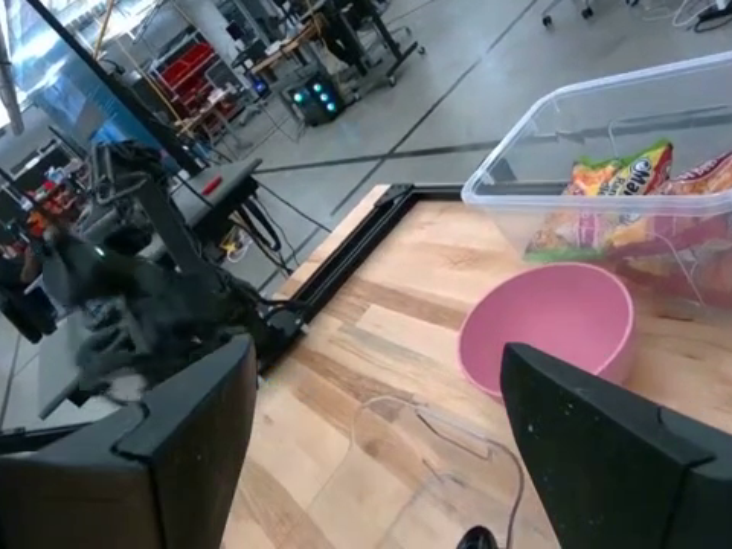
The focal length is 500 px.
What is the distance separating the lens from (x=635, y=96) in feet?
1.646

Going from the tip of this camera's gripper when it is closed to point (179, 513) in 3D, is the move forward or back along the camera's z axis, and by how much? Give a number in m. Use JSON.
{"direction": "back", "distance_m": 0.043}

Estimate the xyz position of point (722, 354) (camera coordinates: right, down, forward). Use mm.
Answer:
(283, 64, 411)

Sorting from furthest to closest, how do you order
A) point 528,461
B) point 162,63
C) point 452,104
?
point 162,63 > point 452,104 > point 528,461

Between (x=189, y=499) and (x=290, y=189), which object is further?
(x=290, y=189)

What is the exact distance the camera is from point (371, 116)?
4585 millimetres

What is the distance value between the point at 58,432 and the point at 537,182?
686mm

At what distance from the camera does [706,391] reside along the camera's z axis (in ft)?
1.302

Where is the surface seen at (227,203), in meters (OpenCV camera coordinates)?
(-0.351, -0.180, 1.243)

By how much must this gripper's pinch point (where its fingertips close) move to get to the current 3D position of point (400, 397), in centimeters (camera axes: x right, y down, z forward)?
(3.5, 12.2, 46.5)

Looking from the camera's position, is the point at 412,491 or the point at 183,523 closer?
the point at 183,523

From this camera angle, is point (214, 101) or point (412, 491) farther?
point (214, 101)

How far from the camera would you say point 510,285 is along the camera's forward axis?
50.6 centimetres

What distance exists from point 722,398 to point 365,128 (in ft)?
14.092

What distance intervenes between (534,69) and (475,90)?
0.456 meters

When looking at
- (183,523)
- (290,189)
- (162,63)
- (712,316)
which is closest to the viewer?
(183,523)

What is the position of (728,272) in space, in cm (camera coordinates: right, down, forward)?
(26.9, -0.2, 38.4)

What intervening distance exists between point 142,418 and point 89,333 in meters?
1.288

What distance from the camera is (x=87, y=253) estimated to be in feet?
1.538

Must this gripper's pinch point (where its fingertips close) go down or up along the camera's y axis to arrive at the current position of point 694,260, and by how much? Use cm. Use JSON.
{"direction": "up", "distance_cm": 3.0}

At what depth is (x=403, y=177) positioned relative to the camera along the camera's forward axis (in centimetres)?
322.6

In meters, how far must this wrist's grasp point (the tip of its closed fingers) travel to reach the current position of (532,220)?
0.390

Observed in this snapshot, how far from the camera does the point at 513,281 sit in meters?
0.505

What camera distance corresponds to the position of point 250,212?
5.605 ft

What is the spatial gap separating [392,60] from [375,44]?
1.082ft

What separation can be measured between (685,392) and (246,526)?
46.1 cm

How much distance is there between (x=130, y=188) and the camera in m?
0.642
